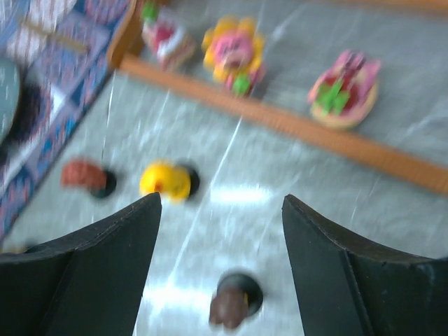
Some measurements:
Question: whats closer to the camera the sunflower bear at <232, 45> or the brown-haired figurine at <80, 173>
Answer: The sunflower bear.

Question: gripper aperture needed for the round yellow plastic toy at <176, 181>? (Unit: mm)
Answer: 32 mm.

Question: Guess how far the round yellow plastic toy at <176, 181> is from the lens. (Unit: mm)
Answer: 273 mm.

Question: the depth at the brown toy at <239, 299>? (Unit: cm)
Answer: 21.8 cm.

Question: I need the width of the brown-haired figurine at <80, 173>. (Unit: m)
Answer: 0.029 m.

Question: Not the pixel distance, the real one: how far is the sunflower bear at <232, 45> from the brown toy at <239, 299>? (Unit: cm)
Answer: 21.7 cm.

